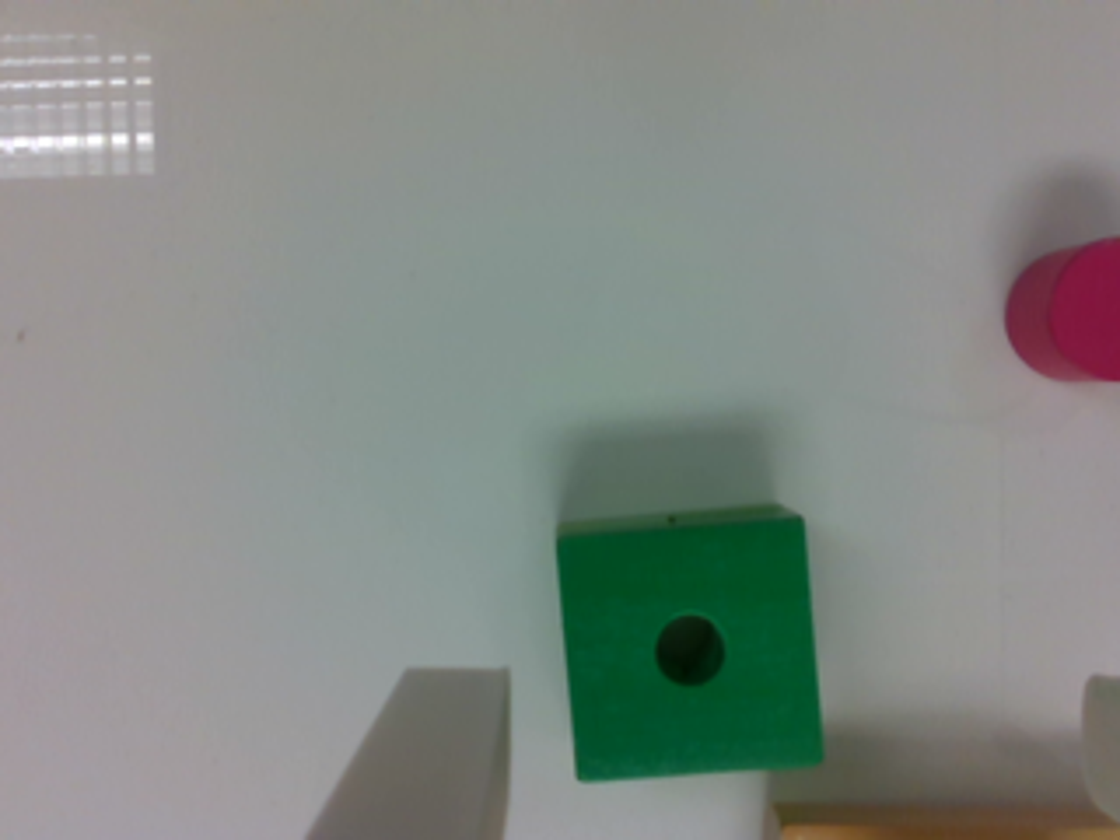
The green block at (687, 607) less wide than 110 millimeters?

Yes.

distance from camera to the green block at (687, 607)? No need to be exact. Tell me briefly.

I'd estimate 257 millimeters.

